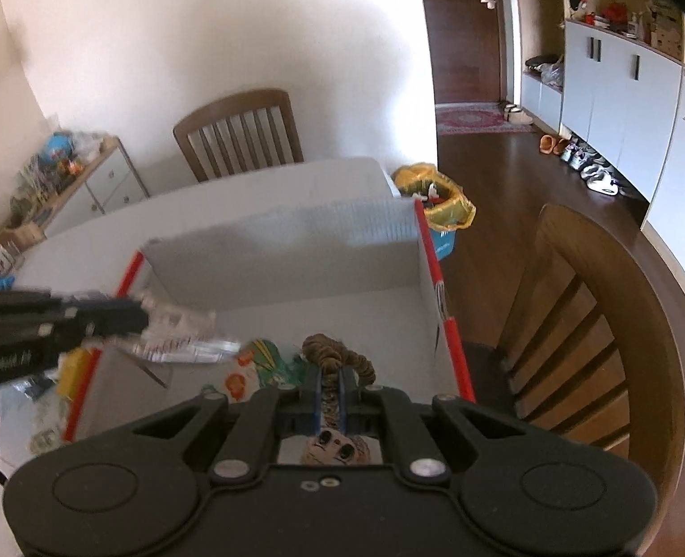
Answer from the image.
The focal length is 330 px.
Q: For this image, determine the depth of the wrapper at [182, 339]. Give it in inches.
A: approximately 7.0 in
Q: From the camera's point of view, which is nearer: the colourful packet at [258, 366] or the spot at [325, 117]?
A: the colourful packet at [258, 366]
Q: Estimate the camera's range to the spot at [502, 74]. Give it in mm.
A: approximately 2284 mm
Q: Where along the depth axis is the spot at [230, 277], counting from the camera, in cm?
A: approximately 32.9 cm
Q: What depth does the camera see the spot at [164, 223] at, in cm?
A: approximately 53.8 cm
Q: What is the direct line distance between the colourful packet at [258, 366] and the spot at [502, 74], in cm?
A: approximately 313.7 cm
